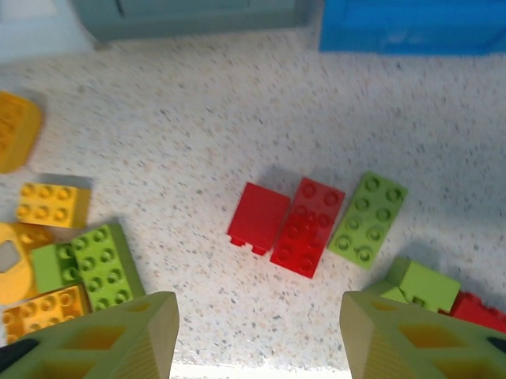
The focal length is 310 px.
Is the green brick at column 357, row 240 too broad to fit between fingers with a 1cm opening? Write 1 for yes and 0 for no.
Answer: 1
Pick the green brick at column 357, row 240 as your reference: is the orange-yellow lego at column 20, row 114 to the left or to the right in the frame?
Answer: left
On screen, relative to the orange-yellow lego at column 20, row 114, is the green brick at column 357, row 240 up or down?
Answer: down
